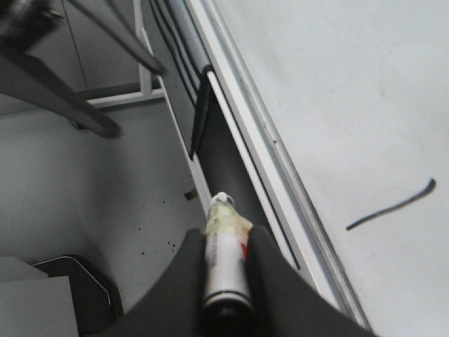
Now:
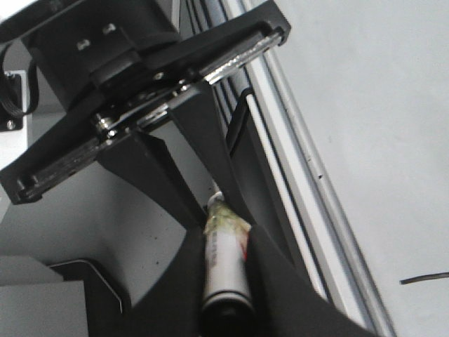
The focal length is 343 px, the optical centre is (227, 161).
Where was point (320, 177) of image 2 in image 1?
[275, 142]
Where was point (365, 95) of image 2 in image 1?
[302, 54]
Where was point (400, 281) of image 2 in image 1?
[346, 228]
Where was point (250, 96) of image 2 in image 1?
[210, 73]
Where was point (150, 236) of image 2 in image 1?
[134, 228]
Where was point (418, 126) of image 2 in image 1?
[346, 76]
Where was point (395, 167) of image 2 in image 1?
[332, 120]
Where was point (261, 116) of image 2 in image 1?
[222, 92]
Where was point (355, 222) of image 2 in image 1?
[306, 180]
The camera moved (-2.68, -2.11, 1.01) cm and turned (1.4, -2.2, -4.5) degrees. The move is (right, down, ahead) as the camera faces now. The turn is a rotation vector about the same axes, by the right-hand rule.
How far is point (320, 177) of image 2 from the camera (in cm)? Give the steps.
Match in image 1: (275, 142)
Lens distortion: small
Without the rotation = (275, 142) rotated by (-1.4, 2.2, 4.5) degrees = (289, 155)
Disparity in x = 289 - 320 = -31 px
Pixels from centre = 289 - 227 = 62 px
Depth = (focal length * move right - pixels from centre * move ahead) / disparity = (343 * (-2.68) - 62 * 1.01) / (-31) = (-919.24 - 62.62) / (-31) = -981.86 / (-31) = 31.7 cm
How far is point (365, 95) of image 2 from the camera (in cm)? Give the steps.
Match in image 1: (302, 54)
Lens distortion: small
Without the rotation = (302, 54) rotated by (-1.4, 2.2, 4.5) degrees = (323, 69)
Disparity in x = 323 - 365 = -42 px
Pixels from centre = 323 - 227 = 96 px
Depth = (focal length * move right - pixels from centre * move ahead) / disparity = (343 * (-2.68) - 96 * 1.01) / (-42) = (-919.24 - 96.96) / (-42) = -1016.2 / (-42) = 24.2 cm
